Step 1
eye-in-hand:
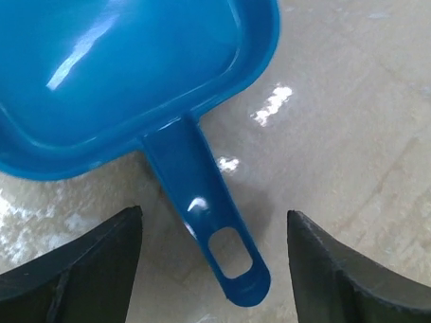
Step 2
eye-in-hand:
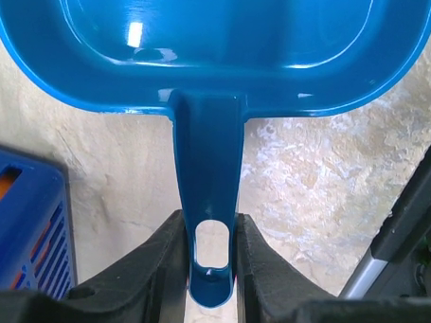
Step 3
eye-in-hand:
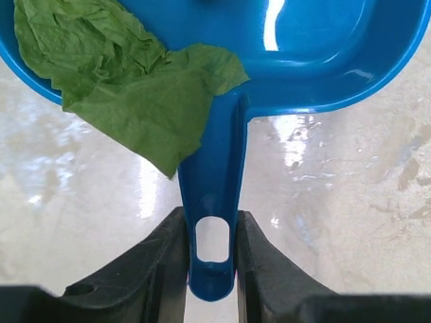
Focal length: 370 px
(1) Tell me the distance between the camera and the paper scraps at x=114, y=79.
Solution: ~9.9 centimeters.
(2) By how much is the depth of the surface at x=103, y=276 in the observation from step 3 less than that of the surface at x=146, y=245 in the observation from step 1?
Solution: 7.4 centimeters.
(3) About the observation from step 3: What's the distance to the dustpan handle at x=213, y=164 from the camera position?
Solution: ~12.0 centimeters.
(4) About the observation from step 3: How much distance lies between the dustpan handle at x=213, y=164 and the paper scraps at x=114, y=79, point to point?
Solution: ~4.1 centimeters.
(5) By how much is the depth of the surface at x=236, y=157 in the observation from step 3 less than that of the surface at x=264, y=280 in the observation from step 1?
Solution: 2.5 centimeters.
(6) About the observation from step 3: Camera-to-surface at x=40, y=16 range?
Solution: ~9.7 centimeters.
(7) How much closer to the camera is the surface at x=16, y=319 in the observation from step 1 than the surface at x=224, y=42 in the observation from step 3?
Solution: 5.6 centimeters.
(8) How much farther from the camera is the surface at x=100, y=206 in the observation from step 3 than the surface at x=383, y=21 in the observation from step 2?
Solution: 9.9 centimeters.
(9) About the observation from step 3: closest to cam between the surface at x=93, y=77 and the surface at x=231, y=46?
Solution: The surface at x=93, y=77.
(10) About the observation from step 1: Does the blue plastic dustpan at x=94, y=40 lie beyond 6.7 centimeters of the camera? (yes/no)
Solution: Yes.
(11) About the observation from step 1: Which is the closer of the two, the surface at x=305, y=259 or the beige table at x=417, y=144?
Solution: The surface at x=305, y=259.
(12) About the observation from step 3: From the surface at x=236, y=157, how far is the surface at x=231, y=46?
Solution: ~3.6 centimeters.
